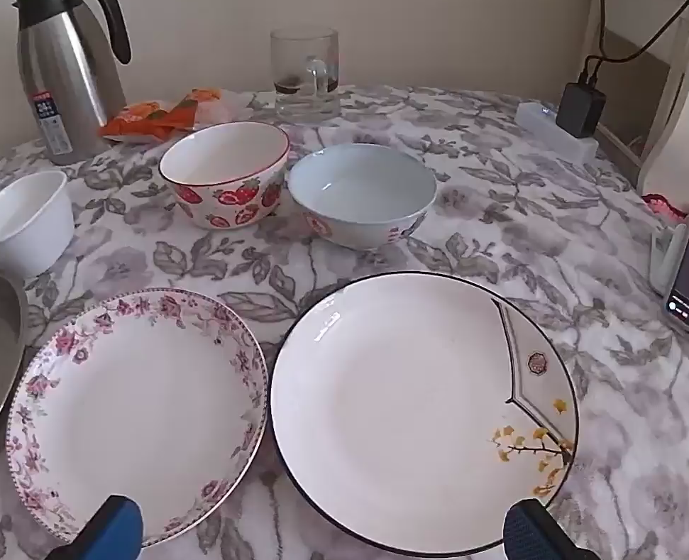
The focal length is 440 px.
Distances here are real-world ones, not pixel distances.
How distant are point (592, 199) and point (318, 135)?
315mm

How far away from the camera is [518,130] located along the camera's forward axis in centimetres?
52.9

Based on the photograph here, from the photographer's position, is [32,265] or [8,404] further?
[32,265]

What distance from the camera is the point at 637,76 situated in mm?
585

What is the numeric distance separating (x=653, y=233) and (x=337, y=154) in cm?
35.0

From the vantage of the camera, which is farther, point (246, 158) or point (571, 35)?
point (571, 35)

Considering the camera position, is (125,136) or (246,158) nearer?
(246,158)

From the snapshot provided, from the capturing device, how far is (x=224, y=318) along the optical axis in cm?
27.1

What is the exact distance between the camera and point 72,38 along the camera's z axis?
1.315 ft

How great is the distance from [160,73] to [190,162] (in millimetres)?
323

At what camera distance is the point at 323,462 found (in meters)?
0.221

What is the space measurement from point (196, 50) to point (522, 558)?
0.692 metres

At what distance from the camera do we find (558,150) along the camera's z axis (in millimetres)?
499

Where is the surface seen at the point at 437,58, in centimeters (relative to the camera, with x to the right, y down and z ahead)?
(14.5, -35.2, 61.0)

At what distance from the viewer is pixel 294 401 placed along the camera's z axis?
0.769ft

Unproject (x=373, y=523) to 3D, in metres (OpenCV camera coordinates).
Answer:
(0.016, 0.117, 0.189)

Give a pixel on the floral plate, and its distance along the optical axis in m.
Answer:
(142,404), 0.248 m

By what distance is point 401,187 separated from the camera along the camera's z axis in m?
0.358
